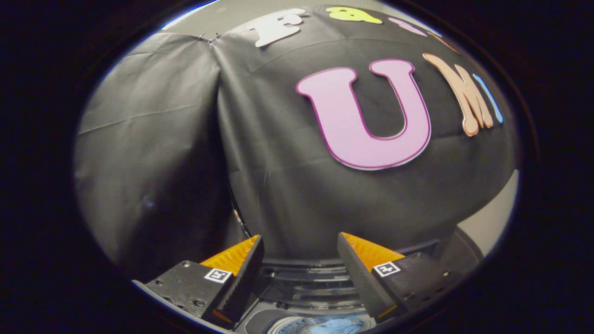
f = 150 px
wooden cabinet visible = no
camera-to-black cloth wall at pixel column 278, row 162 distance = 344 millimetres
